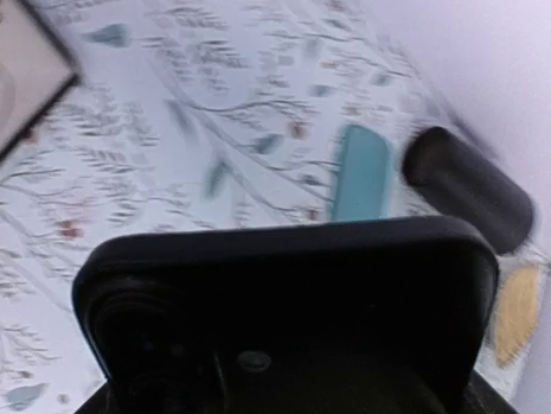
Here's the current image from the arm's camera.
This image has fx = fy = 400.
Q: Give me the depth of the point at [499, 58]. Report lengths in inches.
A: 14.6 inches or so.
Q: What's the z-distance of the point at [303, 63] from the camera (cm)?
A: About 35.1 centimeters from the camera.
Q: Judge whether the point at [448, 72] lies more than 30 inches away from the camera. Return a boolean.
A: False
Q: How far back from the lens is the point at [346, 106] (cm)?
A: Depth: 38.3 centimeters.
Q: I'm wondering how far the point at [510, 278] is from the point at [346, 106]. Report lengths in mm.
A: It comes to 441 millimeters.
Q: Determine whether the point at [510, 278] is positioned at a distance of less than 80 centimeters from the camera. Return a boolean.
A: True
